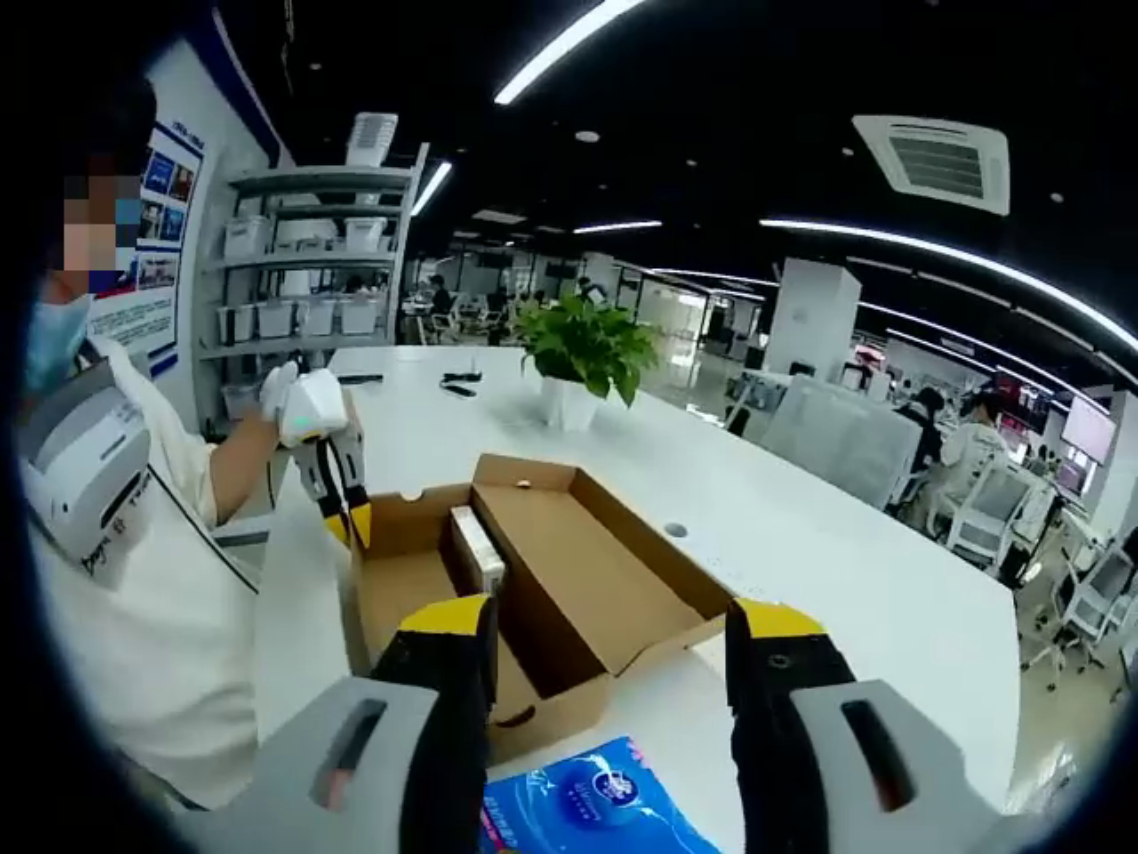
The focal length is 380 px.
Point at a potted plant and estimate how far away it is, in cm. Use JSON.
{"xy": [587, 347], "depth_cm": 83.2}
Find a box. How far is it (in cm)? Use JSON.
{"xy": [601, 600], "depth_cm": 31.4}
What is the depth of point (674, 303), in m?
5.18
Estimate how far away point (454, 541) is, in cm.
42.6
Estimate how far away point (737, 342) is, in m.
5.07
